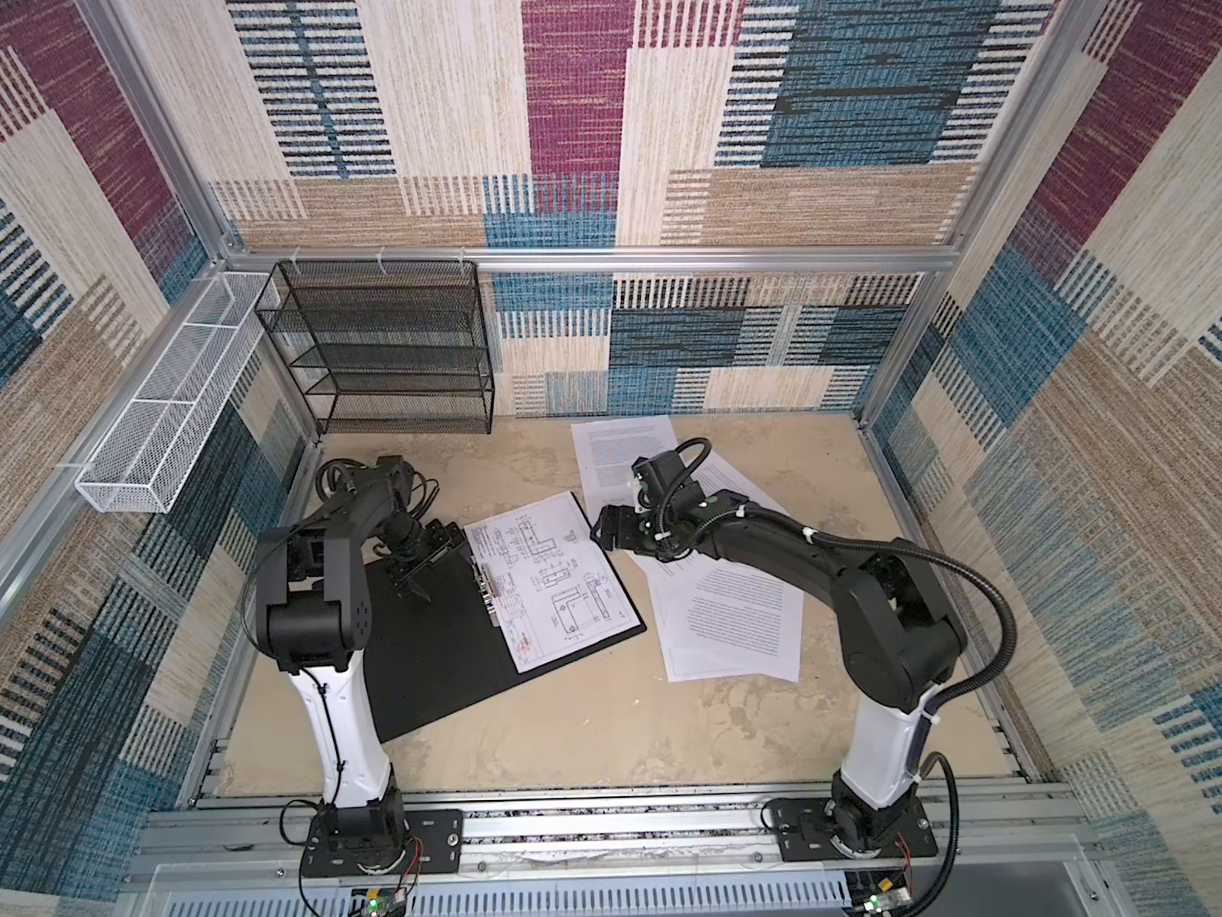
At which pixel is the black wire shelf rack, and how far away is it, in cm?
(373, 348), 113.1 cm
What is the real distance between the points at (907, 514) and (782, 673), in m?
0.47
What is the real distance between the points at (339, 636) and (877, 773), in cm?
57.1
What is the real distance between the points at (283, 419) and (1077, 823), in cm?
143.9
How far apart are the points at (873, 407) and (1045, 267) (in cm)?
46.1
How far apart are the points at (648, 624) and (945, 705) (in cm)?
46.9
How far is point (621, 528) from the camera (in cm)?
84.1
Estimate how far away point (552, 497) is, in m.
1.11
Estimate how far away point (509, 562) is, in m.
1.01
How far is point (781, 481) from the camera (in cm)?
112.9
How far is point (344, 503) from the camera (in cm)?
65.4
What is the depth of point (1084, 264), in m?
0.74
